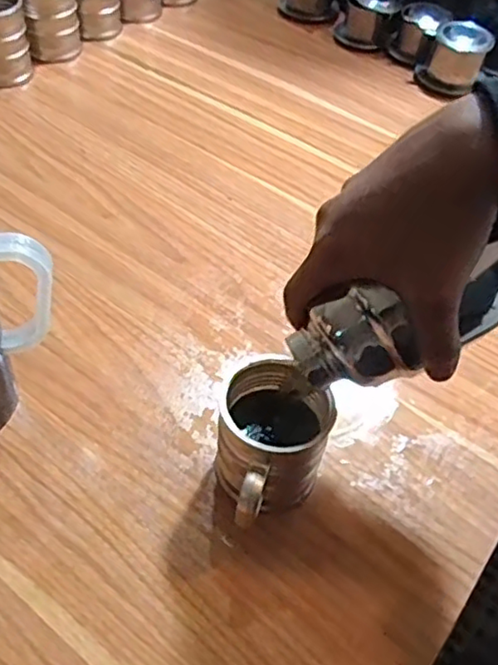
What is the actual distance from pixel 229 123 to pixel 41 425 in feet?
1.479

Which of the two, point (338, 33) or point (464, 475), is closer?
point (464, 475)

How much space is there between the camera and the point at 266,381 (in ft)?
1.429

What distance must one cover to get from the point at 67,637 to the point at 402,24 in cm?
84.9

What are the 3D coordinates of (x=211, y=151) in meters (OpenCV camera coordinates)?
(-0.043, -0.206, 0.715)

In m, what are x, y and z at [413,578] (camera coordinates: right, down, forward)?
(0.110, 0.165, 0.414)

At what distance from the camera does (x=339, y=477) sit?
18.04 inches

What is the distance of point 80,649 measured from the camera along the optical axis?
371 mm

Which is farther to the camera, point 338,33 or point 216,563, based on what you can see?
point 338,33

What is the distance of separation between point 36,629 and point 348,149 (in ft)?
1.941

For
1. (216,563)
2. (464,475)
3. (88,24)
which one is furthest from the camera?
(88,24)

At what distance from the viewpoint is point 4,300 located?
0.543m

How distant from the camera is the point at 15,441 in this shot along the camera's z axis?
1.504ft

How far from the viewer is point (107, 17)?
2.846ft

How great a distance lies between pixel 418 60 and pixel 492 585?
3.802ft

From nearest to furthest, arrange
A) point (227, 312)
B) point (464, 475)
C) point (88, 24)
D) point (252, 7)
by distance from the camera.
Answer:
1. point (464, 475)
2. point (227, 312)
3. point (88, 24)
4. point (252, 7)

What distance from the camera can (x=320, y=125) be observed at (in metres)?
0.768

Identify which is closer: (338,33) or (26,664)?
(26,664)

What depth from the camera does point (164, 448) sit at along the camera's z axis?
0.465 m

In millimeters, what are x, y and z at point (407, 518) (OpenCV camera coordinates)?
(113, 132, 443)

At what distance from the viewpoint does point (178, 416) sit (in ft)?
1.588

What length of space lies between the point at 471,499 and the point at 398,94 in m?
0.576
